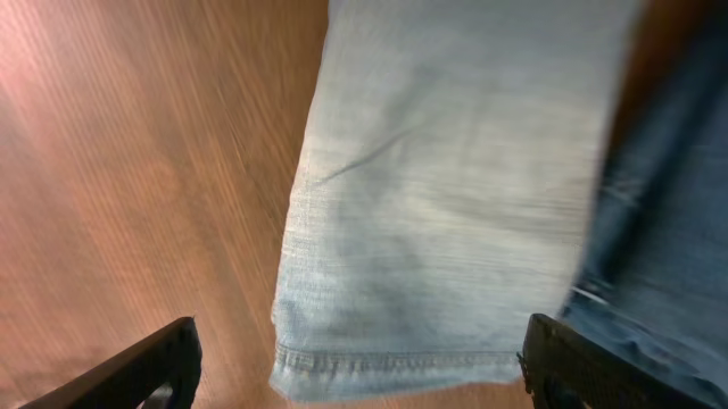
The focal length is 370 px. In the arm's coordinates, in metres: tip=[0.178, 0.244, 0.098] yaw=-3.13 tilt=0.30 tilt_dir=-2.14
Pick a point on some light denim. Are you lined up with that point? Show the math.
Light denim: pixel (466, 89)
Where the gripper would land: (336, 248)
Error right in the image ~ 0.057 m
Error up in the image ~ 0.069 m
Image right, in the arm's axes = (cos(yaw), sin(yaw)) = (cos(-3.13), sin(-3.13)) = (-1.000, -0.012)
Image up, in the arm's axes = (-sin(yaw), cos(yaw)) = (0.012, -1.000)
Move = error right * image right + error up * image up = 0.057 * (-1.000, -0.012) + 0.069 * (0.012, -1.000) = (-0.056, -0.070) m
Target = tip + move = (0.178, 0.244) + (-0.056, -0.070) = (0.122, 0.174) m
Length of the move = sqrt((-0.056)**2 + (-0.070)**2) = 0.090 m
Lined up (within 0.02 m)? 0.090 >= 0.02, so no
